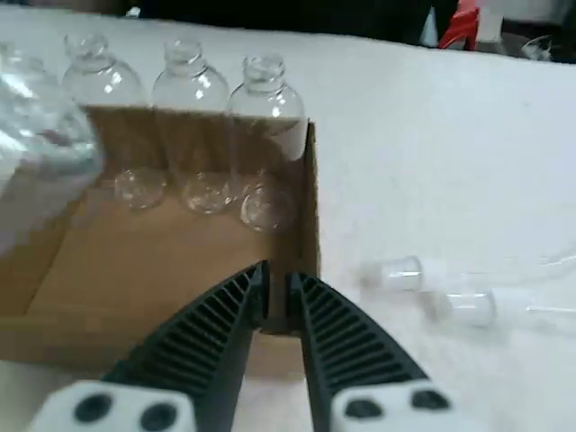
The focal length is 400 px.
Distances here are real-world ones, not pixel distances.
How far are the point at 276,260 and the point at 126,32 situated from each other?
33.4cm

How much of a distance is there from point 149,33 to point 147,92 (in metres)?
0.109

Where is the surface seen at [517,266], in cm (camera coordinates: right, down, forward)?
(14.1, 3.2, 26.2)

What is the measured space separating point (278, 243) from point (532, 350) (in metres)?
0.159

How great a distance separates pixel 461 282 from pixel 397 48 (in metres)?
0.287

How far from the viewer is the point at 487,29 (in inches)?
68.90

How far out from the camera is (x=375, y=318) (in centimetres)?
23.4

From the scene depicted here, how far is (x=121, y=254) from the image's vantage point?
255 millimetres

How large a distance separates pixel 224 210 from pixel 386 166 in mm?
131

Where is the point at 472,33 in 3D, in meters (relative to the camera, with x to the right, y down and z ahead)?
(0.520, -0.543, 1.212)

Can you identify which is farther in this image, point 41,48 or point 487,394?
point 41,48

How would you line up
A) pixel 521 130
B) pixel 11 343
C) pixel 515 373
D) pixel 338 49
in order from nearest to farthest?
1. pixel 11 343
2. pixel 515 373
3. pixel 521 130
4. pixel 338 49

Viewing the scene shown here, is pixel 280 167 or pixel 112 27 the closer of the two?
pixel 280 167

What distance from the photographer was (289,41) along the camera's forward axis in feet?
1.430

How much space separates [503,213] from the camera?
0.953 ft

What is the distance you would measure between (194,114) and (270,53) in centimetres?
23.4

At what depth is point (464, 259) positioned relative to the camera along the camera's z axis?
0.864 feet

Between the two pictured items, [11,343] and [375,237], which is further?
[375,237]

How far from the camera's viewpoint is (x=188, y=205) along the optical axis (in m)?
0.280

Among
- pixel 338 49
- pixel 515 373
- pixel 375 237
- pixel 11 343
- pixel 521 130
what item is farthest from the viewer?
pixel 338 49

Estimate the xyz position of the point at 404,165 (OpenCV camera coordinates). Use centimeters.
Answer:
(8.4, -4.0, 31.9)

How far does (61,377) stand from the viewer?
0.674 ft

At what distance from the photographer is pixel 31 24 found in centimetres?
44.1
